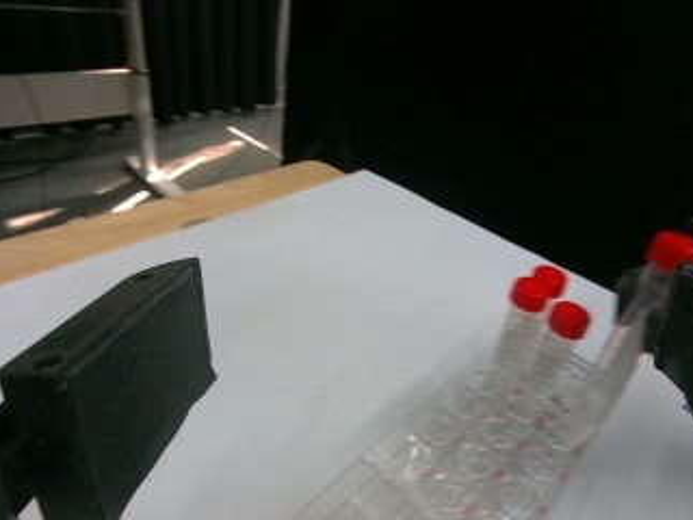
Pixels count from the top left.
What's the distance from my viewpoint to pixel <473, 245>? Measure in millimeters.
around 532 mm
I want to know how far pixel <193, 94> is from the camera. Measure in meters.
around 2.330 m
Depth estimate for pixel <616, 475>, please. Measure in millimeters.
around 302 mm
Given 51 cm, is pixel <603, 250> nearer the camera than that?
no
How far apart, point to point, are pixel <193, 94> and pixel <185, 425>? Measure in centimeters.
around 230.5 cm
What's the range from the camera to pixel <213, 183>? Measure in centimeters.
around 187.8 cm
